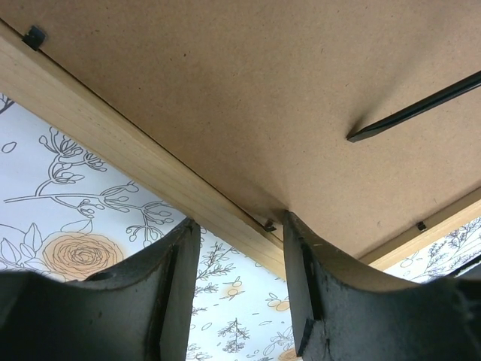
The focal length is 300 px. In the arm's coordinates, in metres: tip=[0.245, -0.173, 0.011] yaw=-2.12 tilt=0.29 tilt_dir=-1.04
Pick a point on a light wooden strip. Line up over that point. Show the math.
Light wooden strip: at (32, 79)
Spot straight below the gripper: (241, 220)
Offset right in the image ≈ -0.066 m
Offset up in the image ≈ 0.076 m
Image right, in the arm's axes = (cos(yaw), sin(yaw)) = (cos(-2.12), sin(-2.12)) = (-0.522, -0.853)
Image up, in the arm's axes = (-sin(yaw), cos(yaw)) = (0.853, -0.522)
Move = offset right × image right + offset up × image up = -0.066 × (-0.522, -0.853) + 0.076 × (0.853, -0.522) = (0.099, 0.017) m
New position = tip + move = (0.245, -0.173) + (0.099, 0.017) = (0.344, -0.156) m
Length of the move = √(0.099² + 0.017²) = 0.100 m
Lined up to begin with (within 0.02 m)? 0.100 ≥ 0.02, so no
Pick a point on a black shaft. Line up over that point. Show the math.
Black shaft: at (385, 123)
Spot straight below the gripper: (241, 220)
Offset right in the image ≈ 0.056 m
Offset up in the image ≈ 0.054 m
Image right, in the arm's axes = (cos(yaw), sin(yaw)) = (cos(-2.12), sin(-2.12)) = (-0.522, -0.853)
Image up, in the arm's axes = (-sin(yaw), cos(yaw)) = (0.853, -0.522)
Move = offset right × image right + offset up × image up = 0.056 × (-0.522, -0.853) + 0.054 × (0.853, -0.522) = (0.017, -0.076) m
New position = tip + move = (0.245, -0.173) + (0.017, -0.076) = (0.262, -0.249) m
Length of the move = √(0.017² + (-0.076)²) = 0.078 m
Lined up to begin with (within 0.02 m)? 0.078 ≥ 0.02, so no
